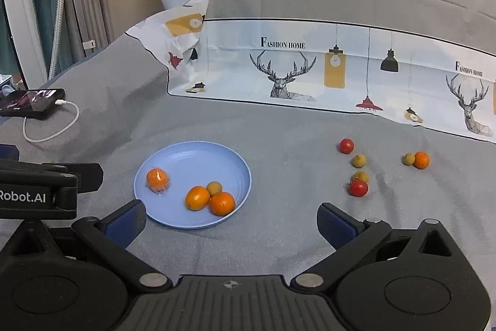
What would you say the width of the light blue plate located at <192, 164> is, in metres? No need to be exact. 0.20 m.
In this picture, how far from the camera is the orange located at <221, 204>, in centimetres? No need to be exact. 39 cm.
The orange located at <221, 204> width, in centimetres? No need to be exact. 4 cm.
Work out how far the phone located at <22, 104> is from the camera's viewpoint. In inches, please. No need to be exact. 14 in.
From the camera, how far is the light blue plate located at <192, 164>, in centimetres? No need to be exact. 49 cm.
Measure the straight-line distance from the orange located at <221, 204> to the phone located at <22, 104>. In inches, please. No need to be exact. 16 in.
